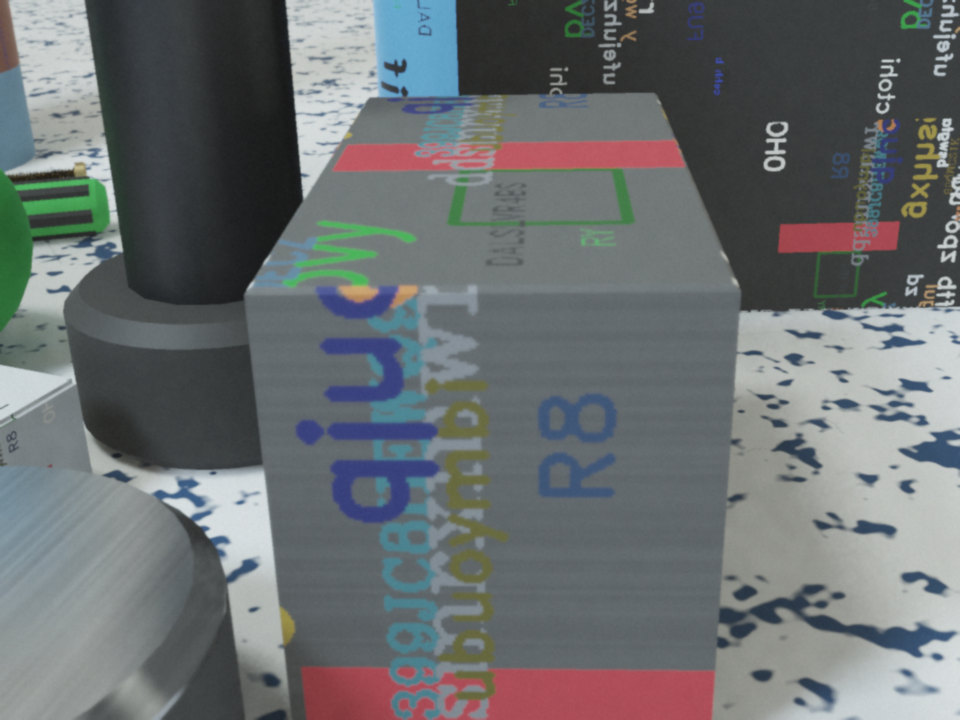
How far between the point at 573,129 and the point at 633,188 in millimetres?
42

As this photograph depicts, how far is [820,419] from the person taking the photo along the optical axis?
282 mm

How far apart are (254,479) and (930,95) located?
0.20 m

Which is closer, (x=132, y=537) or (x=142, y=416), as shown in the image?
(x=132, y=537)

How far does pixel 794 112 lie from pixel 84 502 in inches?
8.51

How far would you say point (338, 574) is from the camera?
0.561 ft

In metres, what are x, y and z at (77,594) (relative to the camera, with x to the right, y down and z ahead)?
(-0.055, 0.032, 0.164)

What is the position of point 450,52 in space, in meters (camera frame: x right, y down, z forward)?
(-0.009, -0.098, 0.382)

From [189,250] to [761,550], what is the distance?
0.13 meters

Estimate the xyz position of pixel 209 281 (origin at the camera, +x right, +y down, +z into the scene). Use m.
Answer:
(-0.059, -0.017, 0.261)

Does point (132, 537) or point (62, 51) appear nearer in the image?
point (132, 537)

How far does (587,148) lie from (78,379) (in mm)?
131

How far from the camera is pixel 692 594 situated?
16.9 centimetres

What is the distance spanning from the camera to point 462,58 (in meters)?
0.31

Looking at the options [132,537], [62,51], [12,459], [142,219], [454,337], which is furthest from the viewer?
[62,51]

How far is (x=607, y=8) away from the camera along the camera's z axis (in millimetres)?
308

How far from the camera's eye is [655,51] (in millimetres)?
313

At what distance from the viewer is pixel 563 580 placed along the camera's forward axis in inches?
6.68

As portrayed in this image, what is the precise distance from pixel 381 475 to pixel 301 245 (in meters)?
0.03

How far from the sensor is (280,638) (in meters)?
0.21

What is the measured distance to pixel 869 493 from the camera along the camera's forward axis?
0.822 feet

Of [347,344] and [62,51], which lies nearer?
[347,344]

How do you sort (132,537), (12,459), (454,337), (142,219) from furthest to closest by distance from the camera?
(142,219), (12,459), (132,537), (454,337)
